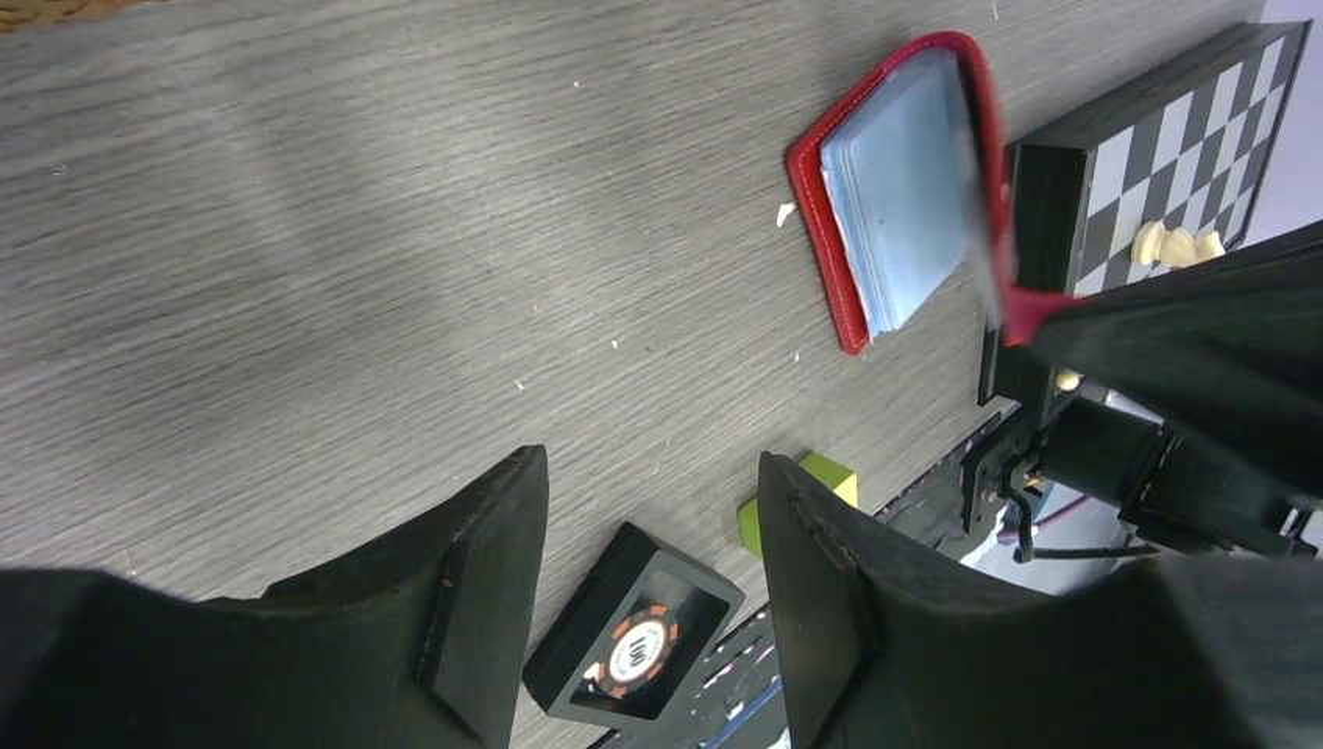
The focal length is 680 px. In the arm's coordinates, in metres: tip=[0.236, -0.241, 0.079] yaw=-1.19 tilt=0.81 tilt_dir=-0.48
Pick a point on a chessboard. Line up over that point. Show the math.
Chessboard: at (1155, 155)
Where the gripper would land: (508, 372)
Offset right in the picture ≈ 0.360 m
Offset up in the picture ≈ 0.052 m
Picture right, in the arm's axes = (cos(yaw), sin(yaw)) = (cos(-1.19), sin(-1.19)) = (0.372, -0.928)
Picture up, in the arm's axes = (-sin(yaw), cos(yaw)) = (0.928, 0.372)
Move = offset right × picture right + offset up × picture up = 0.360 × (0.372, -0.928) + 0.052 × (0.928, 0.372) = (0.182, -0.315) m
New position = tip + move = (0.236, -0.241) + (0.182, -0.315) = (0.418, -0.556) m
Distance to move = √(0.182² + (-0.315)²) = 0.364 m
Lined up before the move (within 0.02 m)? 0.364 ≥ 0.02, so no
